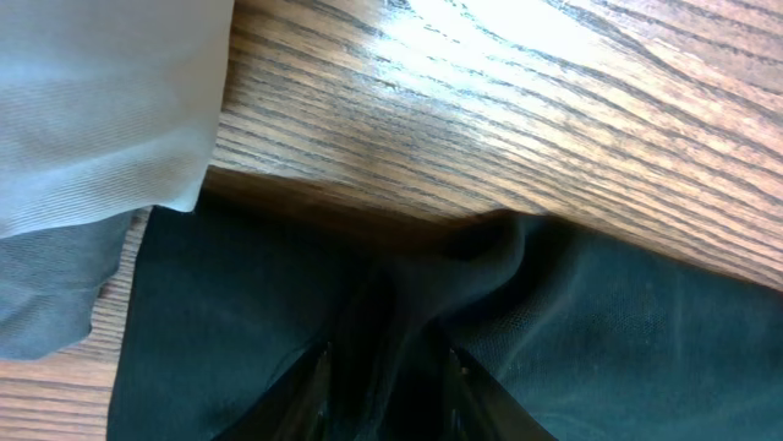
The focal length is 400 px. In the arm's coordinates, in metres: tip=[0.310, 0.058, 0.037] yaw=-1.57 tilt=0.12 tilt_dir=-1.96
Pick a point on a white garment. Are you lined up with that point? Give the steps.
White garment: pixel (113, 63)
Spot straight below the gripper: (379, 285)
Error right in the image ~ -0.041 m
Error up in the image ~ 0.068 m
Image right, in the arm's axes = (cos(yaw), sin(yaw)) = (cos(-1.57), sin(-1.57)) = (0.001, -1.000)
Image up, in the arm's axes = (-sin(yaw), cos(yaw)) = (1.000, 0.001)
Move = error right * image right + error up * image up = -0.041 * (0.001, -1.000) + 0.068 * (1.000, 0.001) = (0.068, 0.041) m
Goal = tip + move = (0.310, 0.058) + (0.068, 0.041) = (0.378, 0.099) m
Distance to move = sqrt(0.068**2 + 0.041**2) = 0.079 m
Lined up (within 0.02 m)? 0.079 >= 0.02, so no
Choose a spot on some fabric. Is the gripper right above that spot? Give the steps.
Fabric: pixel (627, 341)
Spot straight below the gripper: (379, 285)
Error right in the image ~ 0.095 m
Error up in the image ~ -0.036 m
Image right, in the arm's axes = (cos(yaw), sin(yaw)) = (cos(-1.57), sin(-1.57)) = (0.001, -1.000)
Image up, in the arm's axes = (-sin(yaw), cos(yaw)) = (1.000, 0.001)
Move = error right * image right + error up * image up = 0.095 * (0.001, -1.000) + (-0.036) * (1.000, 0.001) = (-0.036, -0.095) m
Goal = tip + move = (0.310, 0.058) + (-0.036, -0.095) = (0.274, -0.037) m
Distance to move = sqrt((-0.036)**2 + (-0.095)**2) = 0.102 m
Lined up (within 0.02 m)? 0.102 >= 0.02, so no
